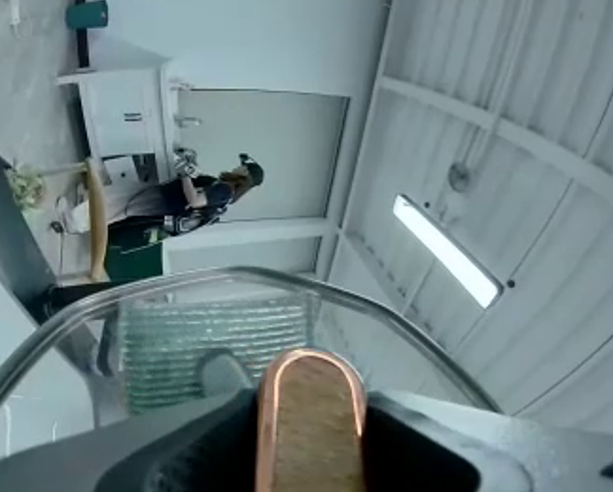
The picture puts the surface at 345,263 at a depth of 4.04 m.
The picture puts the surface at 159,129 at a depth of 1.99 m.
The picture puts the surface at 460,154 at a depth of 2.04 m.
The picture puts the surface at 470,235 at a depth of 2.04 m.
